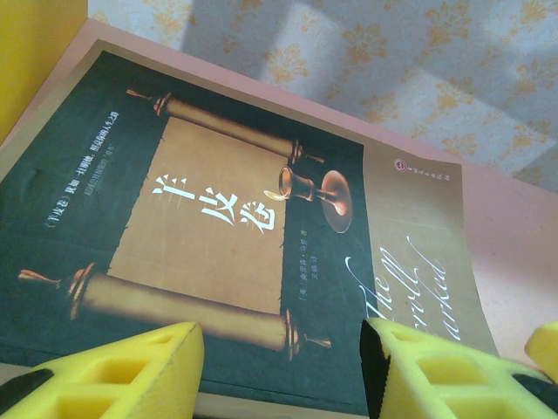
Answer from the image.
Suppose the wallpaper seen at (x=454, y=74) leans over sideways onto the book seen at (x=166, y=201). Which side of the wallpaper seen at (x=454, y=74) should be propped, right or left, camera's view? left
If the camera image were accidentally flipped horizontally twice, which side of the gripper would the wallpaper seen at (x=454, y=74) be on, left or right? right
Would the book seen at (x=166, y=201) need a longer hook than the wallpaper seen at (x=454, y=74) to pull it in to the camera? no
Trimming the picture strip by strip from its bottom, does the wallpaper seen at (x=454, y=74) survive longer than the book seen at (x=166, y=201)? yes
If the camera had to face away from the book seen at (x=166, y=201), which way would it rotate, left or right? right
